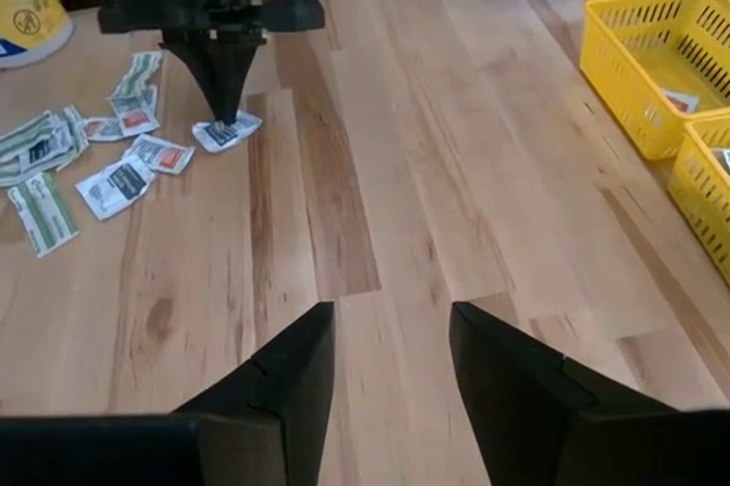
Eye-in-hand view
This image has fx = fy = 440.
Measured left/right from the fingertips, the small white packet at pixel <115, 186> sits 21.4cm to the left.
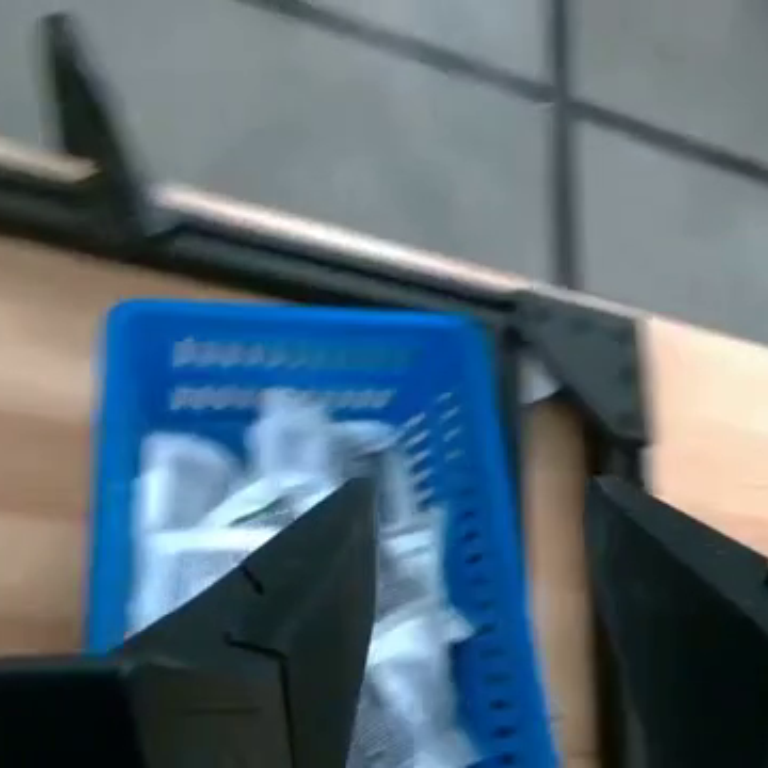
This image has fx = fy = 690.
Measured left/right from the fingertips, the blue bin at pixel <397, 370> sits 2.1cm to the left.
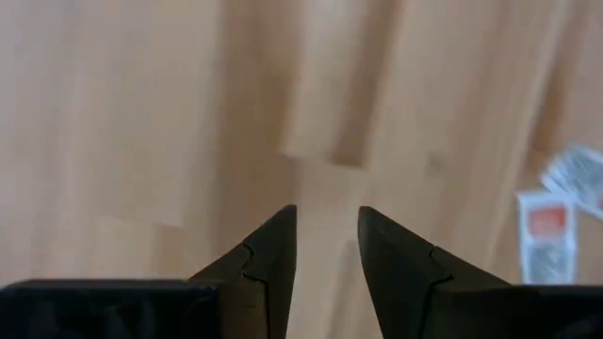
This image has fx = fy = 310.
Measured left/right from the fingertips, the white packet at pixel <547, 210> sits 13.1cm to the right.
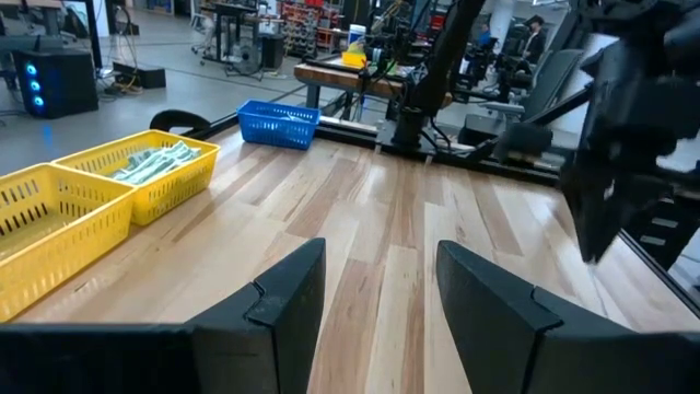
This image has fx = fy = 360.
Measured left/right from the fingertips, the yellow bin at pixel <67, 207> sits 30.9cm to the left.
